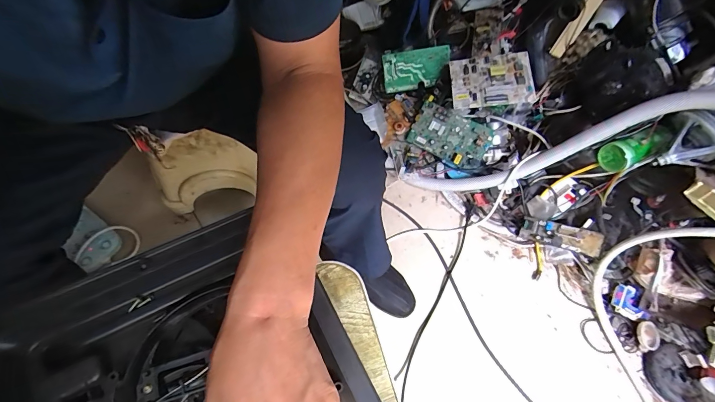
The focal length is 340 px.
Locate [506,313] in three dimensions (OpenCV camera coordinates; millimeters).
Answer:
(363, 274, 827)

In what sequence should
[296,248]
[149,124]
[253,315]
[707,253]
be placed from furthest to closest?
[707,253] → [149,124] → [296,248] → [253,315]

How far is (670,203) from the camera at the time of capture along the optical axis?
0.771 metres

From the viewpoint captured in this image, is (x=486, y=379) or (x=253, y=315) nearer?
(x=253, y=315)

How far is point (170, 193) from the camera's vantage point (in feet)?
2.682

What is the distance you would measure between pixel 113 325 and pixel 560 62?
42.56 inches

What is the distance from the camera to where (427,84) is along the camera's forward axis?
39.64 inches

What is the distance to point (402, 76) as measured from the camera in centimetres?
98.7

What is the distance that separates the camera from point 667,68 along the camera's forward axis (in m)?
0.738

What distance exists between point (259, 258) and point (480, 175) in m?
0.819

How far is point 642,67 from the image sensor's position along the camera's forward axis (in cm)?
73.4

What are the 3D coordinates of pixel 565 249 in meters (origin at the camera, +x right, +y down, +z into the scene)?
(0.527, 0.124, 0.859)

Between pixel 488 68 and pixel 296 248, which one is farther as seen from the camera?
pixel 488 68

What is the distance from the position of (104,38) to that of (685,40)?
1068mm

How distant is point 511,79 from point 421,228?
44.2cm

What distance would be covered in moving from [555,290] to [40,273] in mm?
990

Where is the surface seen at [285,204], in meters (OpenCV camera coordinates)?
(-0.057, 0.003, 0.270)

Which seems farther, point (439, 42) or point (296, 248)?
point (439, 42)

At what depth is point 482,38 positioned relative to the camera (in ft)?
2.930

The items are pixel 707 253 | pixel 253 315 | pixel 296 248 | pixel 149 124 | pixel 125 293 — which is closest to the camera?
pixel 253 315

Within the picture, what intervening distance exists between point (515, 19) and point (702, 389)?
0.999 metres

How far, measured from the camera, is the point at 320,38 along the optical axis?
1.011 ft

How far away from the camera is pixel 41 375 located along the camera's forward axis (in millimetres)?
287
